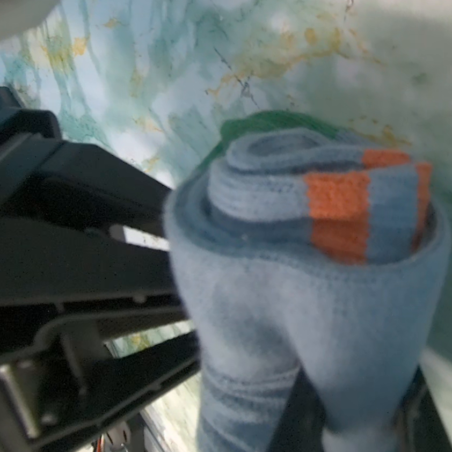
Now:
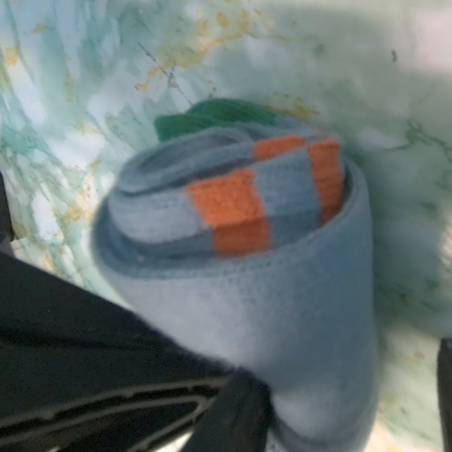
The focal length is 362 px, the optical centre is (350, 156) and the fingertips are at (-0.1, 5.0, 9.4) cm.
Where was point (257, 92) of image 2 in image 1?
[341, 113]
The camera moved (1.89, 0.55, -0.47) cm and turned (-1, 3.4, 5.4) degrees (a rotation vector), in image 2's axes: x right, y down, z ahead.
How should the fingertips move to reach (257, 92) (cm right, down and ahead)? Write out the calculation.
In image 1: (341, 113)
Lens distortion: small
Without the rotation = (341, 113) rotated by (1, -3.4, -5.4) degrees = (315, 108)
Disparity in x = 315 - 257 = 58 px
Pixels from centre = 315 - 350 = -35 px
Depth = (focal length · move right - pixels from centre · move ahead) / disparity = (362 · 1.89 - (-35) · (-0.47)) / 58 = (684.18 - 16.45) / 58 = 667.73 / 58 = 11.5 cm
Right of the camera = (x - centre x) · depth / focal length = (257 - 350) · 11.5 / 362 = -3.0 cm
Down from the camera = (y - centre y) · depth / focal length = (92 - 156) · 11.5 / 362 = -2.0 cm
From the fingertips = (right, down, depth) - fingertips = (-3.0, -2.0, 11.5) - (-0.1, 5.0, 9.4) = (-2.9, -7.0, 2.1) cm
Is that point where the fingertips would close? no
